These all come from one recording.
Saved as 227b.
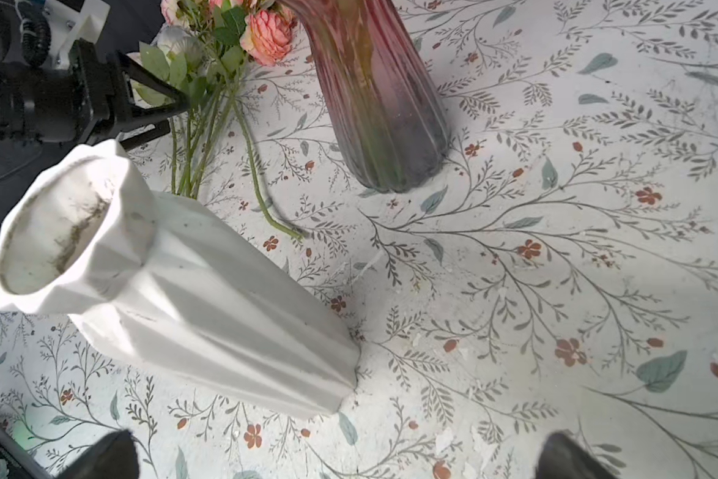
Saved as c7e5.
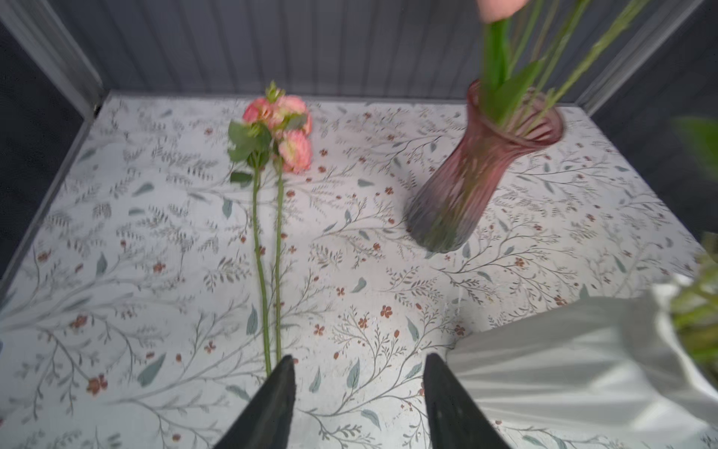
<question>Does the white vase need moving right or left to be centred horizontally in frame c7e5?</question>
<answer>left</answer>
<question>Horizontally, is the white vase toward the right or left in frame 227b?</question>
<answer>left</answer>
